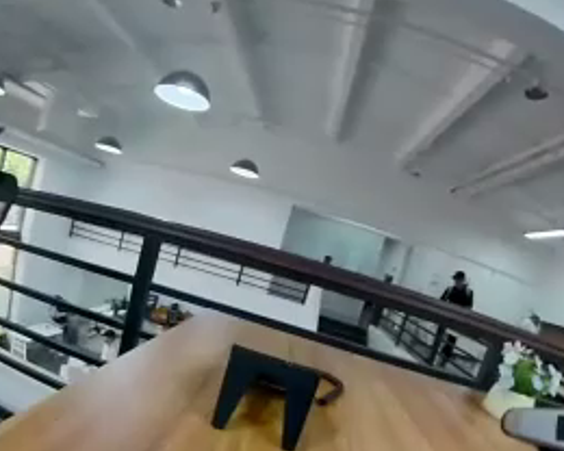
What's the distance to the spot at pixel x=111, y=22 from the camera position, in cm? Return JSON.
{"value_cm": 323.0}
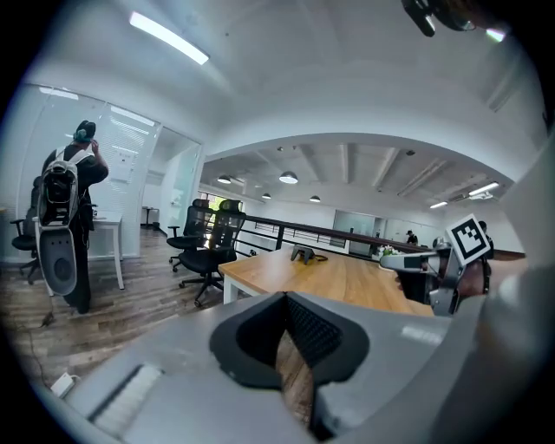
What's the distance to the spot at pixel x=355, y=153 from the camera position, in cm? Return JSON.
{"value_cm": 329.4}
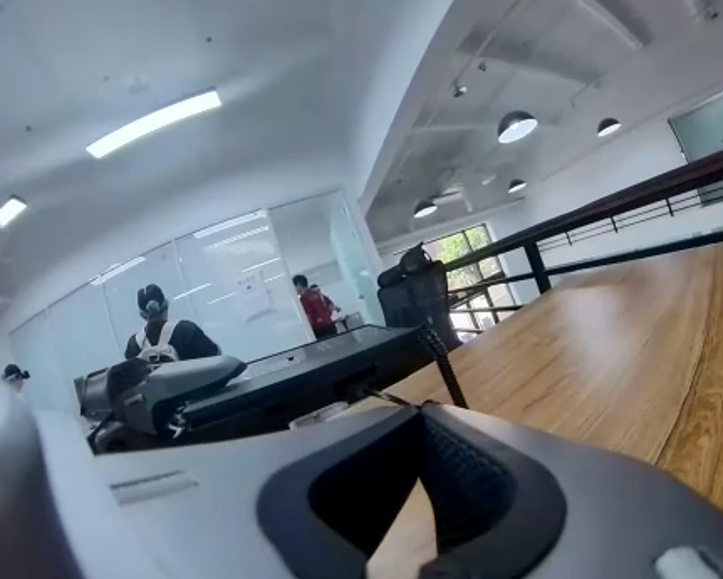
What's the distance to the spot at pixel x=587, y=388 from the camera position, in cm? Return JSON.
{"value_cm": 23.3}
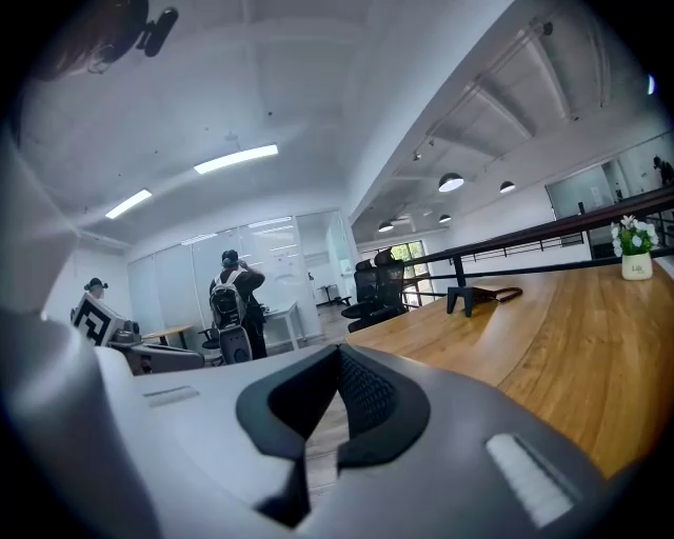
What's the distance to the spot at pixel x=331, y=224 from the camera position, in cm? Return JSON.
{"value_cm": 341.6}
